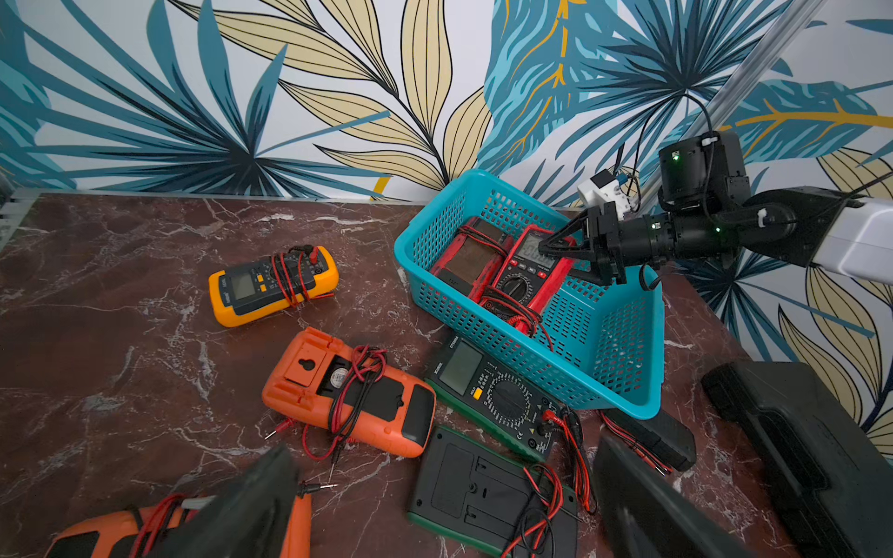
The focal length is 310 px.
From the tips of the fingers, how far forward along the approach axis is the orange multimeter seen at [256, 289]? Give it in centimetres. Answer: 26.8
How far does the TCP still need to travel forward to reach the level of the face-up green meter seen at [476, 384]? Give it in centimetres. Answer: 23.1
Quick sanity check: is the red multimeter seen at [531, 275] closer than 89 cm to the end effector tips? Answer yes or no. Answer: Yes
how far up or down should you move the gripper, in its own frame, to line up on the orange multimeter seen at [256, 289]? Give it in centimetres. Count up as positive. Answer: -9.4
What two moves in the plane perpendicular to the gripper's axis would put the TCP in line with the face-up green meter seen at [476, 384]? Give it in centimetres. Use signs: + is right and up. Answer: [3.8, -20.2]
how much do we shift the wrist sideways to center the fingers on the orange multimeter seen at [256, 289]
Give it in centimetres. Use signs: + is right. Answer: -22.9
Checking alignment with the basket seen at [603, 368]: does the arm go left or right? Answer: right
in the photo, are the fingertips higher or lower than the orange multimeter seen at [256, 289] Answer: Lower
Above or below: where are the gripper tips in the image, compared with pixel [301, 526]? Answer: Above
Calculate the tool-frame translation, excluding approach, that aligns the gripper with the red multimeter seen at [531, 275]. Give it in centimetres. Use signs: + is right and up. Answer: [12.8, -12.1]
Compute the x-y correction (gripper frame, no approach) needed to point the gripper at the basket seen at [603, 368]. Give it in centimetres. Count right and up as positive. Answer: [22.8, -22.9]
